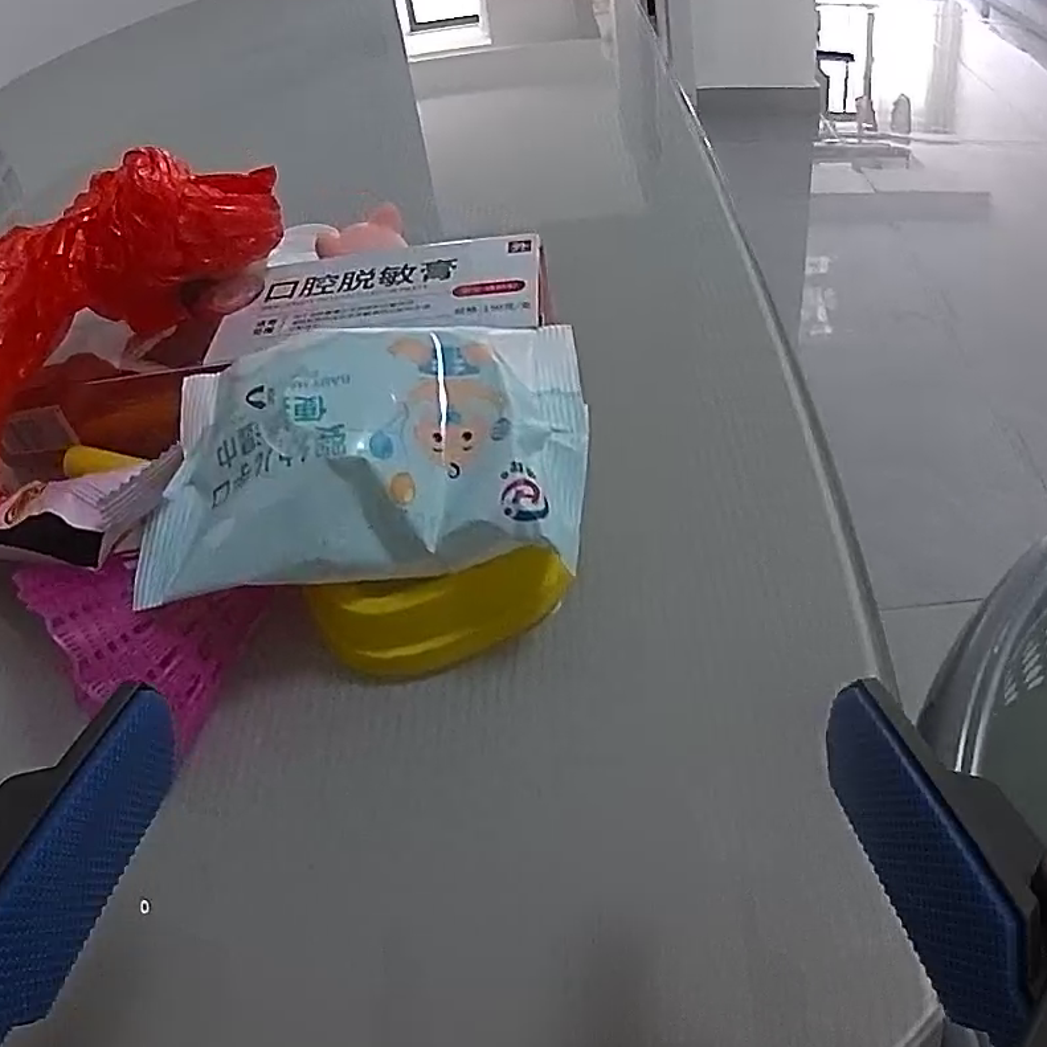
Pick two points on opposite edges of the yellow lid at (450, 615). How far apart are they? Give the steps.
True span ≈ 5.7 cm
Edge pixels: (323, 640), (565, 594)
Apparent span = √((565 − 323)² + (640 − 594)²) = 246 px
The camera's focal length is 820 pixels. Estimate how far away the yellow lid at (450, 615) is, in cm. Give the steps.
Depth = focal length × true span / apparent span = 820 × 5.7 / 246 = 19.0 cm
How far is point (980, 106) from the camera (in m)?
2.096
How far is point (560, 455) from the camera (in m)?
0.172
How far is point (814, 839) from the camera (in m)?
0.153
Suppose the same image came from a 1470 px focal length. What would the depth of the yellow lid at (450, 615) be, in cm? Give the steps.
Depth = focal length × true span / apparent span = 1470 × 5.7 / 246 = 34.1 cm
